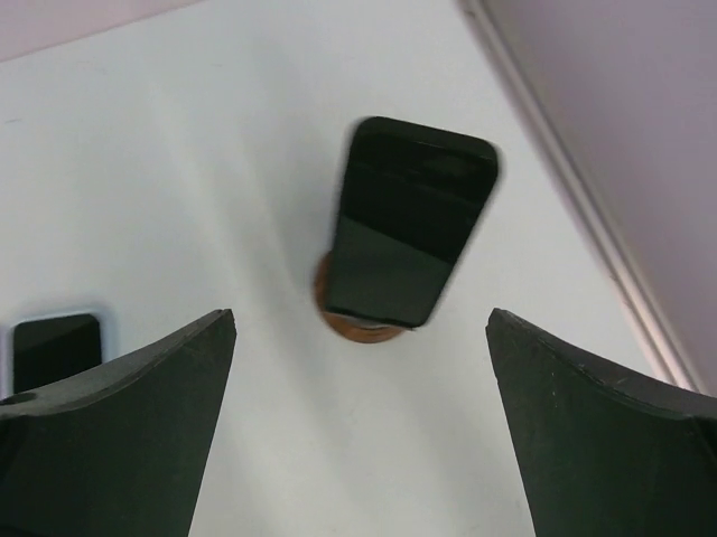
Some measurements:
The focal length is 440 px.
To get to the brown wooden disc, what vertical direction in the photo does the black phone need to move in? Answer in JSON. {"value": "down"}
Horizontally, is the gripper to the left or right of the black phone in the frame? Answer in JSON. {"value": "left"}
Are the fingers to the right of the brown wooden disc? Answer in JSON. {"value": true}
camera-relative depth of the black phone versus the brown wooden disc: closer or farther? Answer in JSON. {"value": "closer"}
